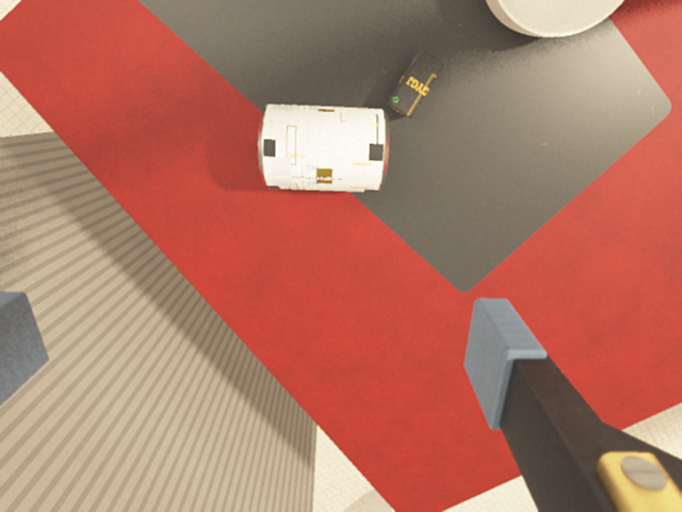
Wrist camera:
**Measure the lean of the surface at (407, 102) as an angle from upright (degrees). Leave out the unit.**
90

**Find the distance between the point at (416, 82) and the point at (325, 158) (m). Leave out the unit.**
0.110

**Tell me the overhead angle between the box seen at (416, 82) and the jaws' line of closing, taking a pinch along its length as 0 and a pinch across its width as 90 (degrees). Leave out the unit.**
60

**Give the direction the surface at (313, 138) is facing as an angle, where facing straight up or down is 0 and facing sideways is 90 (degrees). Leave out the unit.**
20

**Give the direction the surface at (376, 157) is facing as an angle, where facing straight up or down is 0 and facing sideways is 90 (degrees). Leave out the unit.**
1

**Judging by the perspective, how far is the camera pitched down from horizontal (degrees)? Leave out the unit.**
69

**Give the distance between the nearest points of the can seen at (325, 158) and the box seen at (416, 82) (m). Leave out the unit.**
0.009

